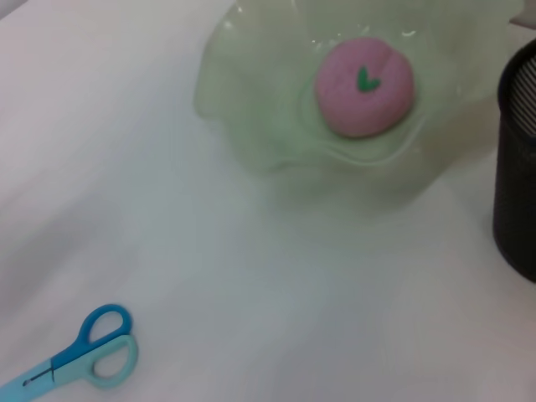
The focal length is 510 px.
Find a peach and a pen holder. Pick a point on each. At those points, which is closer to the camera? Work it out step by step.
Peach: pixel (363, 85), depth ≈ 32.8 cm
Pen holder: pixel (516, 167), depth ≈ 21.6 cm
Comparison: 21.6 < 32.8
Closer to the camera: pen holder
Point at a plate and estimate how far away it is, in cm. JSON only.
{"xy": [251, 109], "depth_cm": 37.5}
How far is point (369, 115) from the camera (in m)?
0.330
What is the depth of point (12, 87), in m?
0.544
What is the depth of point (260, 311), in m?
0.303
